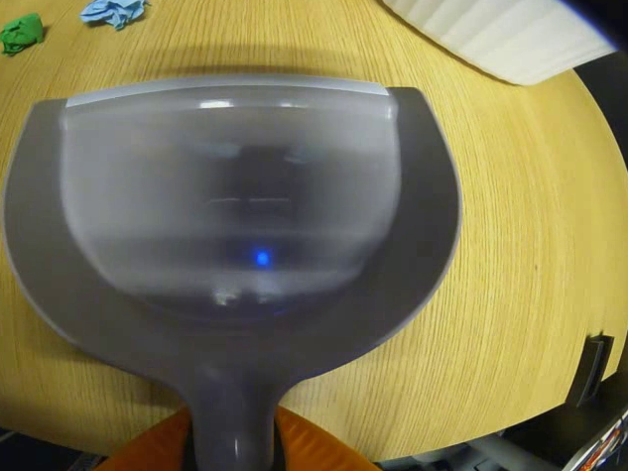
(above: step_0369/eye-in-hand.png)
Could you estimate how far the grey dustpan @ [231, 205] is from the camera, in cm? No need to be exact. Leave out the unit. 14
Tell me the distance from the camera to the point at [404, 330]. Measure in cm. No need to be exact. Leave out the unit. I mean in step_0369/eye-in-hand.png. 15
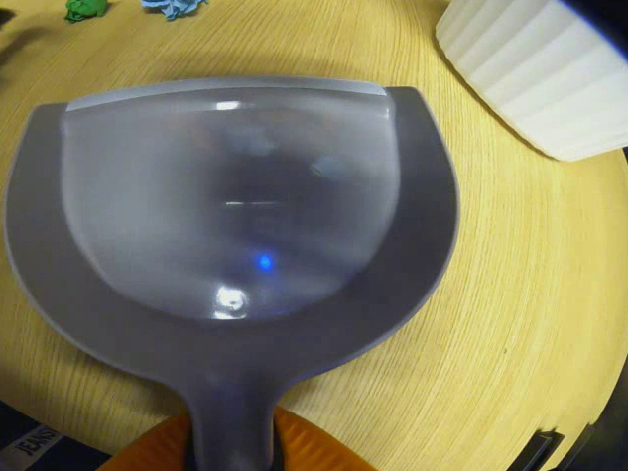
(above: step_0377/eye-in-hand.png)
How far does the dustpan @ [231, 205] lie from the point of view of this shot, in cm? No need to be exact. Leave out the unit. 14
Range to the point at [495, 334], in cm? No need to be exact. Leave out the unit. 16
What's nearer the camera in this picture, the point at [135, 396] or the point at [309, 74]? point at [135, 396]
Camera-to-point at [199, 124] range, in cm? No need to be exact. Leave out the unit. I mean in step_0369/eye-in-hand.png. 14
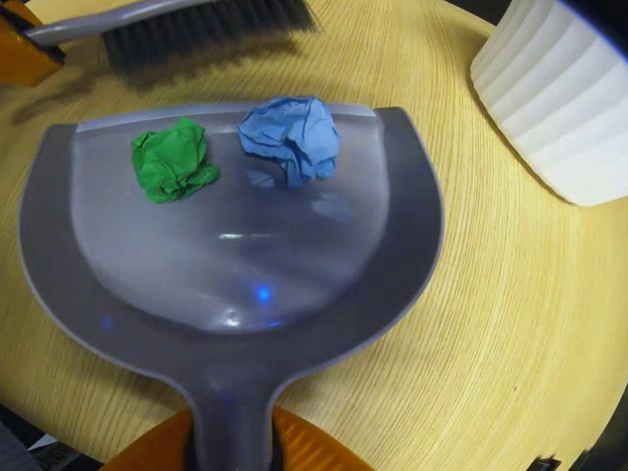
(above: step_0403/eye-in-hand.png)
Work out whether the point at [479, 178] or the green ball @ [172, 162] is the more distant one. point at [479, 178]
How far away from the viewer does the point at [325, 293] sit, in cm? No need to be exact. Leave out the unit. 15
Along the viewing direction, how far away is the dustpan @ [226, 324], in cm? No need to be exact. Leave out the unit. 14
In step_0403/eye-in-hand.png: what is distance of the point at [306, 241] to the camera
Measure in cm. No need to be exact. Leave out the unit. 16
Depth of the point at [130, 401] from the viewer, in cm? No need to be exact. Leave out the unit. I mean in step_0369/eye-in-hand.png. 12
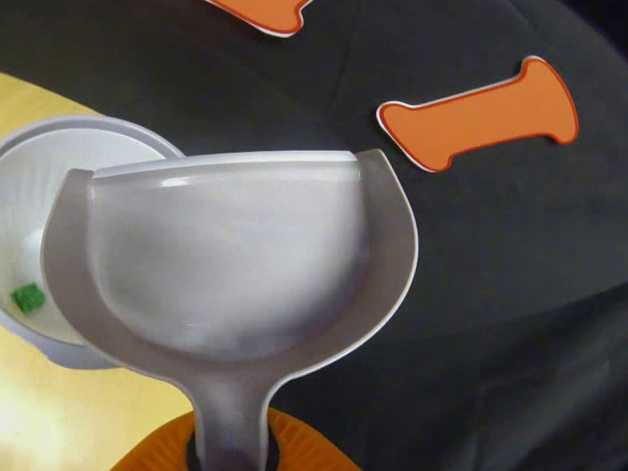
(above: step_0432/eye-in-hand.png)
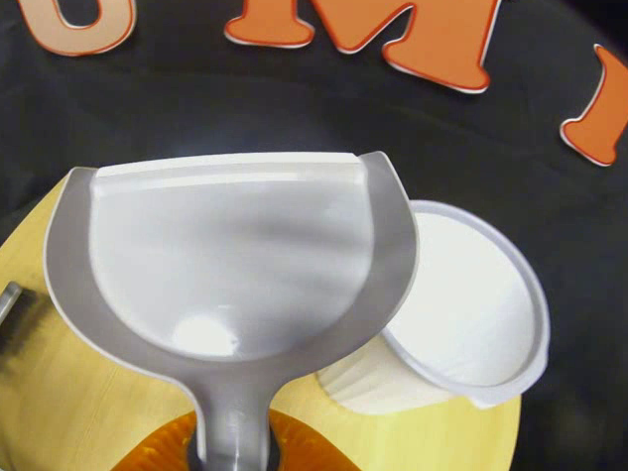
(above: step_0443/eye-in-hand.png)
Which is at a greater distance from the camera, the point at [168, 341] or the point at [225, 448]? point at [168, 341]
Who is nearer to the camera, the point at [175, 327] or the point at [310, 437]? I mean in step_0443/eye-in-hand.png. point at [310, 437]
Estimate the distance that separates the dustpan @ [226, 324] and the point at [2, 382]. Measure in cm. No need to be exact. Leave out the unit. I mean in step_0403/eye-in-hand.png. 15
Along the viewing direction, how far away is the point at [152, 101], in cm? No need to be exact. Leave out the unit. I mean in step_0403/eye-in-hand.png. 18
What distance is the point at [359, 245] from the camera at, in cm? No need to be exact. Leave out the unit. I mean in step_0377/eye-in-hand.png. 15
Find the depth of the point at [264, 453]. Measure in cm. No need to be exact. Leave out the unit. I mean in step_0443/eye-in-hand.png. 8
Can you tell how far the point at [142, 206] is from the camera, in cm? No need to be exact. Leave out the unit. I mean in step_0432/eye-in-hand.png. 14
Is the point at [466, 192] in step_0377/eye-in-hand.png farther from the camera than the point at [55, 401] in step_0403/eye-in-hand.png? yep
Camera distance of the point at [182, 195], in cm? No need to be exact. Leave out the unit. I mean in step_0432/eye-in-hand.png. 15
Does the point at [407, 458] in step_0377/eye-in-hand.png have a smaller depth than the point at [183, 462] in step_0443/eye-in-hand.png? nope
